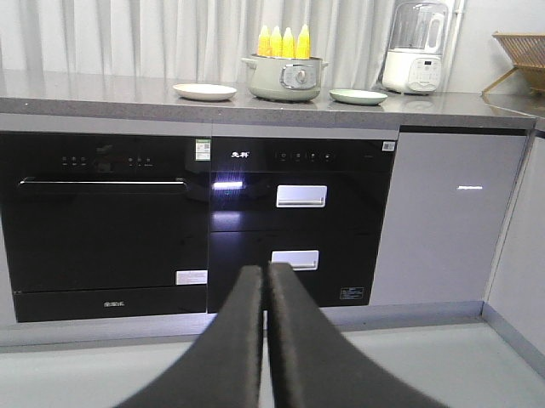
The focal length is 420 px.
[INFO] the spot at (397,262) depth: 1.50 metres.
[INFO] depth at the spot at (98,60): 1.68 metres.
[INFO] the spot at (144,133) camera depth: 1.17 metres.
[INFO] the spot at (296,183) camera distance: 1.32 metres.
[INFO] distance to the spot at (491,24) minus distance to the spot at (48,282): 0.57 metres.
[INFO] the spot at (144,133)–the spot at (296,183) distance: 0.48 metres.
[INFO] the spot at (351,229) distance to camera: 1.42 metres.
